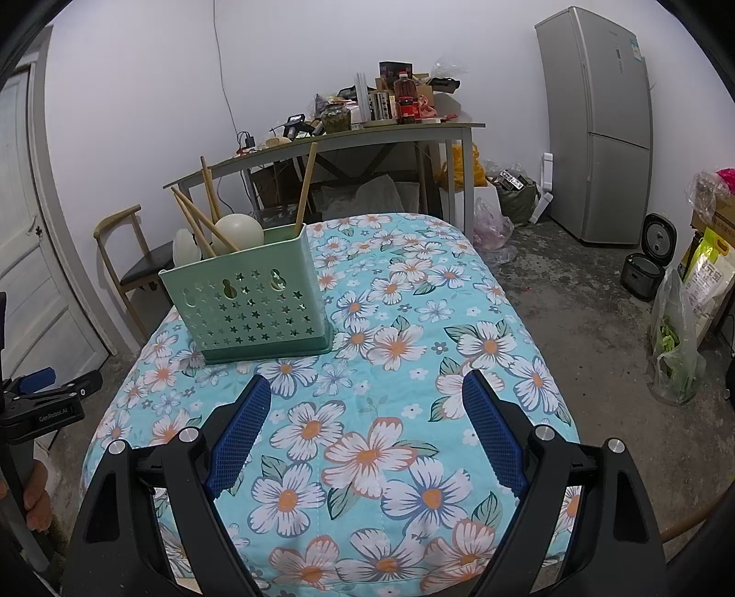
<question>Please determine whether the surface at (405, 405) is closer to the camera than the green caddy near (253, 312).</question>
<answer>yes</answer>
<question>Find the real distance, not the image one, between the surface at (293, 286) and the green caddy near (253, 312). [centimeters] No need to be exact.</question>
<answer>approx. 6 centimeters</answer>
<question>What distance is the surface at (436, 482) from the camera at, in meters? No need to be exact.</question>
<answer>approx. 0.18 meters</answer>
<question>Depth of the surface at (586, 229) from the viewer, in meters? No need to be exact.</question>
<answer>approx. 1.36 meters</answer>
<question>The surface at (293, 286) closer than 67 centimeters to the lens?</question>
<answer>yes</answer>
